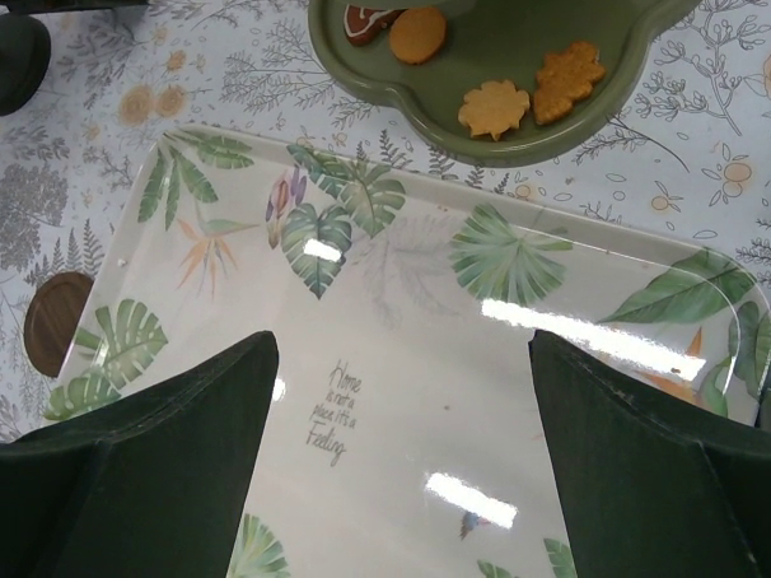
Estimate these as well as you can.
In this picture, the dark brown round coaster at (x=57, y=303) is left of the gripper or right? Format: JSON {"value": "left"}
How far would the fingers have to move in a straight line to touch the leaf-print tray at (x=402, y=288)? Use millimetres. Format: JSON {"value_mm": 174}
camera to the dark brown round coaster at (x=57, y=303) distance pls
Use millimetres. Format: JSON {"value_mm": 427}
